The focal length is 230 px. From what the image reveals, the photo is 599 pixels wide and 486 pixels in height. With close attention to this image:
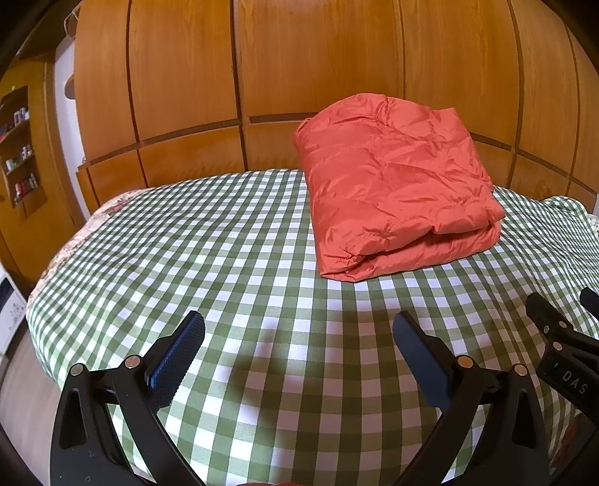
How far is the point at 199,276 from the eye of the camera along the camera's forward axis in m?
0.251

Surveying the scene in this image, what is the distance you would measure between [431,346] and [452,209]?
0.171 metres

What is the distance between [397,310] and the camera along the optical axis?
0.653 feet

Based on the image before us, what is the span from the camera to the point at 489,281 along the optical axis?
21.0cm

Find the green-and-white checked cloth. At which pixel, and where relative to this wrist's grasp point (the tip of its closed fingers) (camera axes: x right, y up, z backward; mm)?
[225,243], offset (-99, 40, -171)

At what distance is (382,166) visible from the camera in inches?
9.40

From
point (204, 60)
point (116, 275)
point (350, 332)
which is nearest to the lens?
point (350, 332)

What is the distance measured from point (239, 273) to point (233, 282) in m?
0.015

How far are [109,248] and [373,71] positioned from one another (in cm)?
65.4

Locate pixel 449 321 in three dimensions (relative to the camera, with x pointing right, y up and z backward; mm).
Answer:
(146, -71, -179)

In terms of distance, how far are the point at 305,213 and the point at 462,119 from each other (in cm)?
50.2

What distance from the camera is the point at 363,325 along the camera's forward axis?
188 millimetres

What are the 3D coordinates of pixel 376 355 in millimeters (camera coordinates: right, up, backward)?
(62, -87, -163)

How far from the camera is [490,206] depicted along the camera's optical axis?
7.58 inches

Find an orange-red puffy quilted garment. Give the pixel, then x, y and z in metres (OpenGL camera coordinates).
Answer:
(393,187), at (0.096, 0.060, -0.213)

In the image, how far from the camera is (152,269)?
26.0cm

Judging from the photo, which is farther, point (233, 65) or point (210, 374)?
point (233, 65)

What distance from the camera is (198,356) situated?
0.166m

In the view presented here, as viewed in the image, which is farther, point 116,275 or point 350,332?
point 116,275
